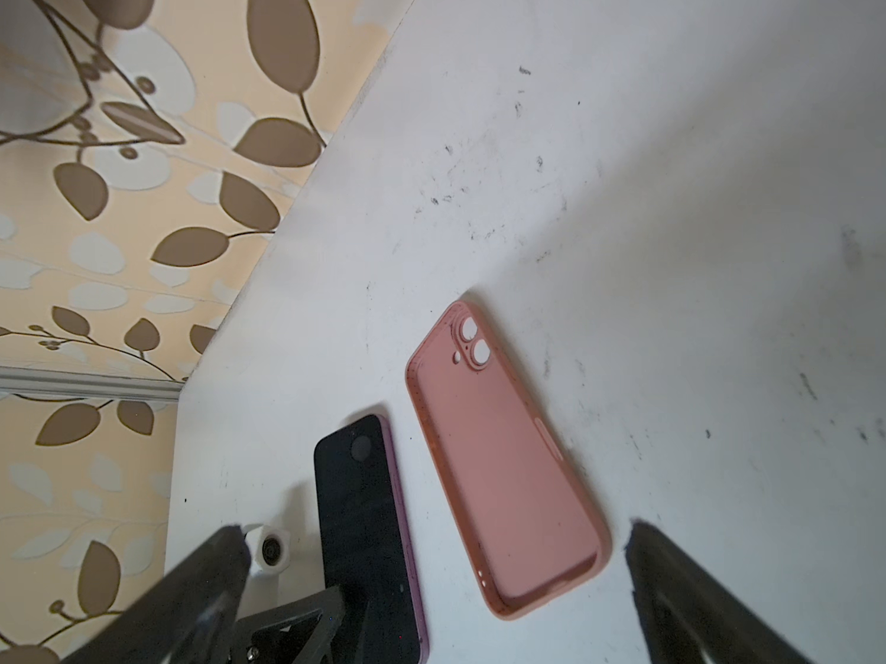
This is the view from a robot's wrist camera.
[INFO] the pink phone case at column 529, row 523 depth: 19.4 cm
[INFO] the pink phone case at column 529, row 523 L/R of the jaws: right
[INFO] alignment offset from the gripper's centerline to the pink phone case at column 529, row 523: right by 4.7 cm; down by 8.0 cm
